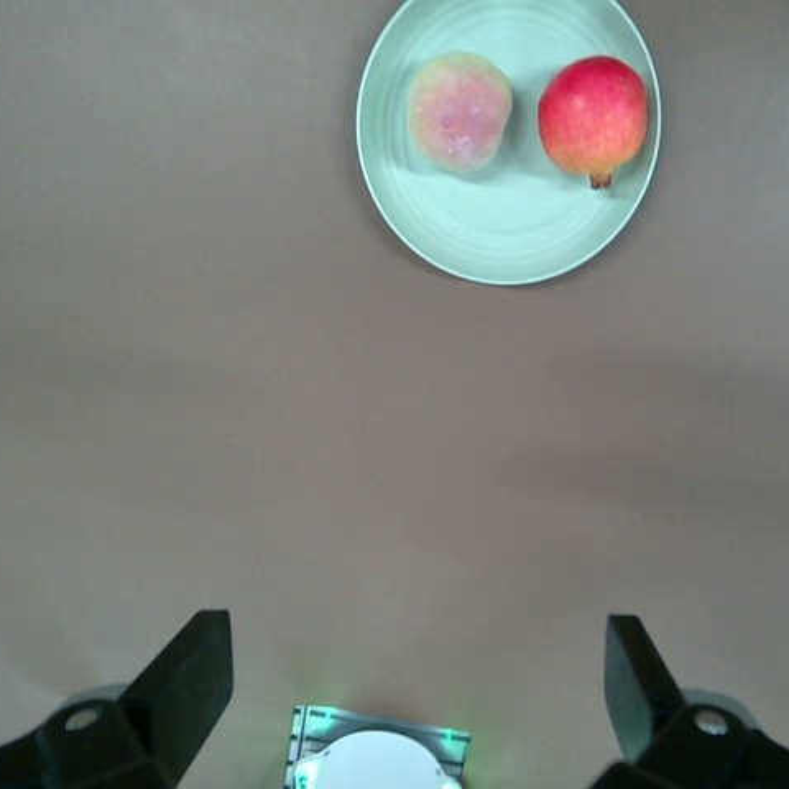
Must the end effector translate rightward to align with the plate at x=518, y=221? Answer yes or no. Yes
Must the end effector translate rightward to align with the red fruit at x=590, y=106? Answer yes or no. Yes
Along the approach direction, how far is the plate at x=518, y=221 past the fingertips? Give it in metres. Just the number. 0.36
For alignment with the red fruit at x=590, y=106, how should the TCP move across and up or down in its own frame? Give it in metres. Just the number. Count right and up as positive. 0.10, 0.22
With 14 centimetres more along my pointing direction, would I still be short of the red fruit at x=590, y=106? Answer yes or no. Yes
